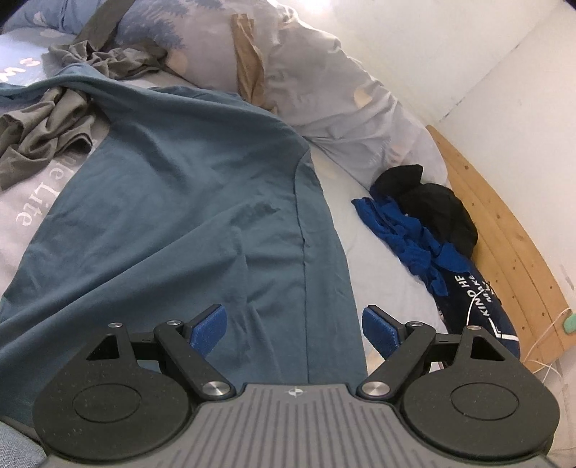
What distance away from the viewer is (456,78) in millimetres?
1149

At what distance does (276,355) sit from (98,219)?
0.768 feet

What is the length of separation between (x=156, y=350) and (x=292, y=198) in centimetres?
41.4

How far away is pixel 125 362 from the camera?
2.47 inches

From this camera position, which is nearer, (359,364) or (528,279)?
(359,364)

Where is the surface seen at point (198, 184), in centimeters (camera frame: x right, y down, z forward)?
(-12.9, -8.1, 32.6)

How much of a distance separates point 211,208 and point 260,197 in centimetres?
10.0

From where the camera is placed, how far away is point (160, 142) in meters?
0.32

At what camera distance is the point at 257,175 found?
44.6 centimetres

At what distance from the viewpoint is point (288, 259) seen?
1.217ft

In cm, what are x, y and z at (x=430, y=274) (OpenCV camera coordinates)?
(39.1, 8.2, 72.9)

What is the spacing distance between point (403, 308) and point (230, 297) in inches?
16.10

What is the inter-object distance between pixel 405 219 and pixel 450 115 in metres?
1.06

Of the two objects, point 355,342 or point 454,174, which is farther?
point 454,174

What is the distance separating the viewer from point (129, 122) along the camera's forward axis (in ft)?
0.97

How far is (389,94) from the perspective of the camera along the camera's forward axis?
32.95 inches

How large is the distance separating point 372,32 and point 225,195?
4.116 ft

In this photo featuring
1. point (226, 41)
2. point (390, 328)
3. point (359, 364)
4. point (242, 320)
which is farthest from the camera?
point (226, 41)

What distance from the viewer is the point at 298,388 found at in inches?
2.41

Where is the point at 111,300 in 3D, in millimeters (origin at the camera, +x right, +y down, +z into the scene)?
(-154, 44, 179)

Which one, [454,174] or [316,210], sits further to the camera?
[454,174]

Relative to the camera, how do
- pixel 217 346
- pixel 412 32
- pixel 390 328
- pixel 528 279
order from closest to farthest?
pixel 390 328, pixel 217 346, pixel 528 279, pixel 412 32

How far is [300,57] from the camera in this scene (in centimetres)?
57.7
